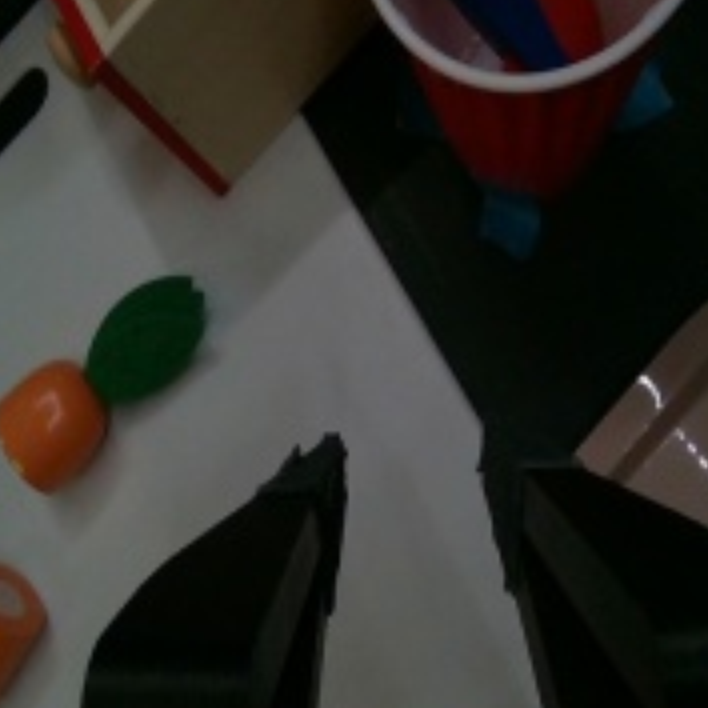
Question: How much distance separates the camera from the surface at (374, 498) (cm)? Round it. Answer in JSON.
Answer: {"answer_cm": 25}

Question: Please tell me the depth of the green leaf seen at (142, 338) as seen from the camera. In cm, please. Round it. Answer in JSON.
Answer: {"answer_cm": 27}

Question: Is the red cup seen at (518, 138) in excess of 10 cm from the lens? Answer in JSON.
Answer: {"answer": true}

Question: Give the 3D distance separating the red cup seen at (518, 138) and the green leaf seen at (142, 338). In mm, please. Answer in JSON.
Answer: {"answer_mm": 167}

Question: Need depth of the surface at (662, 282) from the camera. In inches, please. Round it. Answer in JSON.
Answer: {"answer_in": 9}

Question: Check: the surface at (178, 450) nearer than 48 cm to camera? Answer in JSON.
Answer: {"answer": true}

